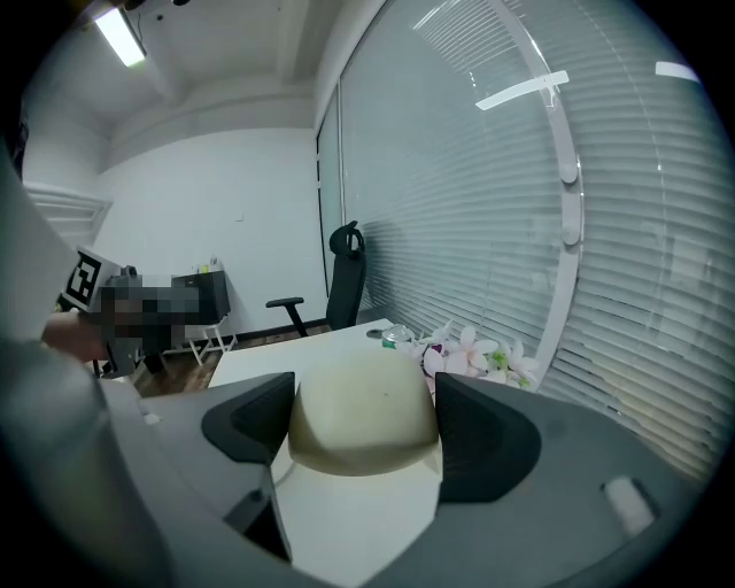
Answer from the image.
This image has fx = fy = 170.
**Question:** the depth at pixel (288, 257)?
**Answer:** 6.2 feet.

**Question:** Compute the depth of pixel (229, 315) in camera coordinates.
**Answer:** 5.7 feet.

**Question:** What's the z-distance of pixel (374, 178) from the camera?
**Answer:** 2.3 feet.

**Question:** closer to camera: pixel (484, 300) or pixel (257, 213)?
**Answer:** Pixel (484, 300).

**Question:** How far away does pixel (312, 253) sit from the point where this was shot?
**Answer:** 6.6 feet.

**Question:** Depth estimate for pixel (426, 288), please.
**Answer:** 1.8 feet.

